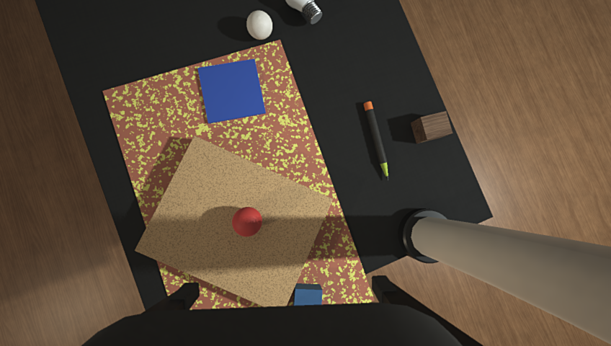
viewer distance to the tile @ (231, 91) = 17.7 inches
the spot at pixel (104, 14) depth = 17.8 inches
the marker @ (376, 137) camera distance = 18.1 inches
the block @ (307, 294) depth estimate = 16.1 inches
range the box @ (209, 233) to the ball @ (247, 221) = 3.1 inches
Distance (the tile @ (231, 91), the block @ (307, 294)) = 13.8 inches
the spot at pixel (479, 132)-the box @ (209, 233) closer to camera = the box @ (209, 233)
